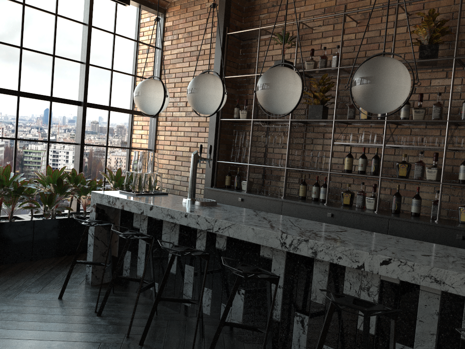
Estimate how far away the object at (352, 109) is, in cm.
443.8
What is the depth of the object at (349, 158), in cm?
445.6
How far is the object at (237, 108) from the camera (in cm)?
553.7
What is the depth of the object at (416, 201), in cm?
399.6
